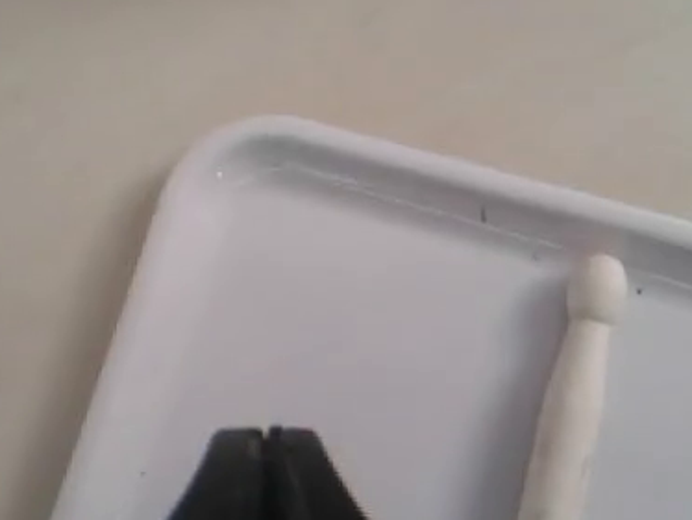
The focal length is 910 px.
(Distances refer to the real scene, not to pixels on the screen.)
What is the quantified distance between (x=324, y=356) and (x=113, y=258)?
2.71 inches

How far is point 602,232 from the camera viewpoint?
0.25 m

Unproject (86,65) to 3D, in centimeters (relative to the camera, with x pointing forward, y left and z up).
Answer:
(27.6, 8.0, 6.0)

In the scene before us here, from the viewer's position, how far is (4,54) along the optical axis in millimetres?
277

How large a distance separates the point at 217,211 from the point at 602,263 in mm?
107

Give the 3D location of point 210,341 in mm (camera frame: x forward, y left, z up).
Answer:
(256, 39, -23)

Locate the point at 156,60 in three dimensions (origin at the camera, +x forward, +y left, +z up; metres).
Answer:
(0.276, 0.058, 0.061)

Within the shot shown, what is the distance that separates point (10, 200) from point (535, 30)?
164mm

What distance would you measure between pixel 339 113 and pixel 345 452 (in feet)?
0.32

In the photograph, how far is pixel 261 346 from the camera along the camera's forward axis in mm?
256

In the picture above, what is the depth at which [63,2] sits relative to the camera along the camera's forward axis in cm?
28.0

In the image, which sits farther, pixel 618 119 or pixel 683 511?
pixel 618 119

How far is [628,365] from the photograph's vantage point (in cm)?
25.2

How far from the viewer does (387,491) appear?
0.810 ft

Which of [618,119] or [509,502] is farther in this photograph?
[618,119]

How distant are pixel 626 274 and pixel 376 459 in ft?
0.28

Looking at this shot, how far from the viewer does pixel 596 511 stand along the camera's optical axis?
24.5cm

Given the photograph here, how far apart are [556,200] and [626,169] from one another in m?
0.03

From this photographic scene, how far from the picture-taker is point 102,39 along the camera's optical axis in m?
0.28

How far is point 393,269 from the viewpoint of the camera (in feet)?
0.85
